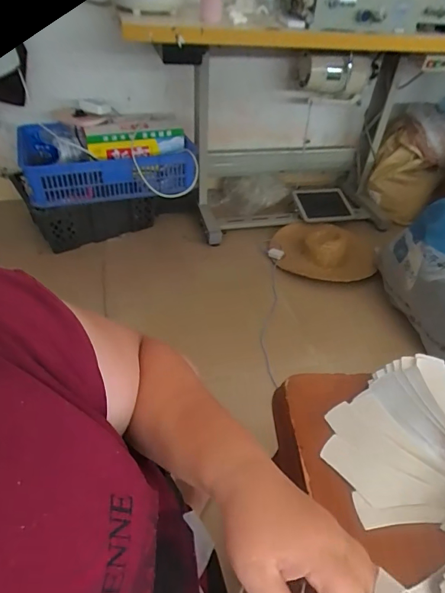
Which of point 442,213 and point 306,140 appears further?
point 306,140

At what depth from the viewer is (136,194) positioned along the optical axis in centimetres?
138.8

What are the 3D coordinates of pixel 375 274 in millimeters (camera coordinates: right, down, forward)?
(544, -79, 1426)

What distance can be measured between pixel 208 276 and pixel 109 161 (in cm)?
53.2

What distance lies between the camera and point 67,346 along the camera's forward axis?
277 mm

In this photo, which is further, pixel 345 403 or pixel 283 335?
pixel 283 335

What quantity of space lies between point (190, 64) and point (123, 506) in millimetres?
1173

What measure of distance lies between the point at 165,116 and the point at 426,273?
1063 millimetres

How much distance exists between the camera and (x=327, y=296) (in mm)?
1383

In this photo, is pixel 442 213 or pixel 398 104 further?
pixel 398 104

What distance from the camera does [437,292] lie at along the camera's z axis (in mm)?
1113

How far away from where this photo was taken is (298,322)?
1.326 m

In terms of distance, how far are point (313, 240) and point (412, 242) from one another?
1.194ft

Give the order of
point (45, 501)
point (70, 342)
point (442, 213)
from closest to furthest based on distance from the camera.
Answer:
point (45, 501) → point (70, 342) → point (442, 213)

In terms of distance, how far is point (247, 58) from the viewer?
157.4 cm

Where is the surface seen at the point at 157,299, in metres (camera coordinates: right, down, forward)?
(-0.247, 0.012, 1.530)

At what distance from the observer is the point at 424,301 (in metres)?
1.160

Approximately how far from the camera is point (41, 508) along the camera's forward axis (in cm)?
22.2

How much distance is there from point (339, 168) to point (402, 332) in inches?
38.47

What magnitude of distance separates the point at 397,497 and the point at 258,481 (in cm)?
25.5

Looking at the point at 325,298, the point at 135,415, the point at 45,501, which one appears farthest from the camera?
the point at 325,298

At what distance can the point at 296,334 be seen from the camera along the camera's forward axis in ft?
4.255

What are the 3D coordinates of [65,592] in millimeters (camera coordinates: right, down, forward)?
(-87, 163, 222)
